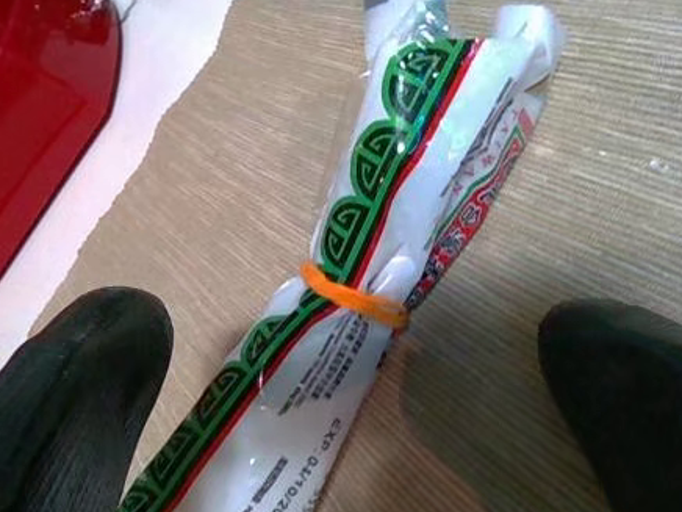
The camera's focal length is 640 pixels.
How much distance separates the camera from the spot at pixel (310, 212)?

15.4 centimeters.

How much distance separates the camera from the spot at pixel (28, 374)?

6.7 centimeters.

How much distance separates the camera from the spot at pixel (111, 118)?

26.3 centimeters.

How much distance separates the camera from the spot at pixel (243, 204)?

17.2 centimeters.

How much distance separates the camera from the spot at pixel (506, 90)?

11.5 centimeters.

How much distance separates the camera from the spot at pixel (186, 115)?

21.4 centimeters.

